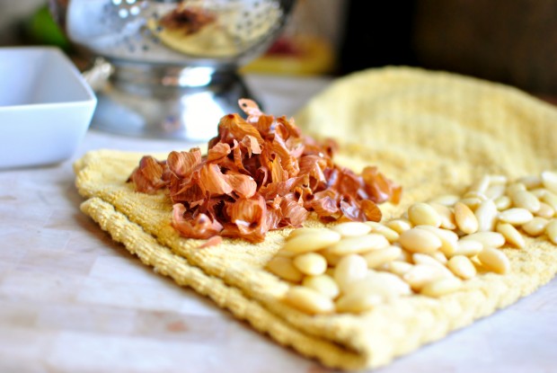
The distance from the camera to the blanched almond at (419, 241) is 52 centimetres.
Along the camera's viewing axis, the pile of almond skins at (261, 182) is 55 centimetres out.
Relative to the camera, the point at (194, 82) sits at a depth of 69 centimetres.
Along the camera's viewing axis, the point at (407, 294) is 50 centimetres out.
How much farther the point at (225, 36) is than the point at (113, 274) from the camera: 15 centimetres.
